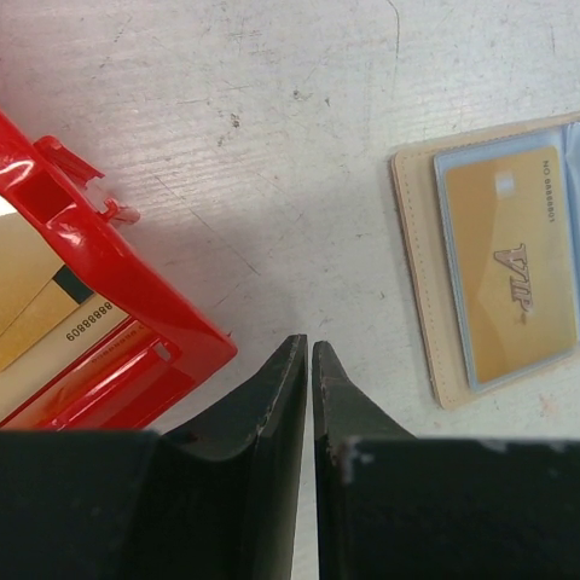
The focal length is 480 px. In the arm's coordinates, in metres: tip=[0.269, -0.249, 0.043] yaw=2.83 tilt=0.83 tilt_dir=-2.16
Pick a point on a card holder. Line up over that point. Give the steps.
Card holder: pixel (575, 216)
Spot straight below the gripper: (290, 334)
Error right in the image ≈ 0.118 m
Error up in the image ≈ 0.045 m
Image right, in the arm's axes = (cos(yaw), sin(yaw)) = (cos(2.83), sin(2.83)) = (-0.952, 0.307)
Image up, in the arm's axes = (-sin(yaw), cos(yaw)) = (-0.307, -0.952)
Move = error right × image right + error up × image up = 0.118 × (-0.952, 0.307) + 0.045 × (-0.307, -0.952) = (-0.126, -0.007) m
Goal = tip + move = (0.269, -0.249) + (-0.126, -0.007) = (0.143, -0.256) m
Length of the move = √((-0.126)² + (-0.007)²) = 0.126 m
Already lined up (within 0.02 m)? 0.126 ≥ 0.02, so no
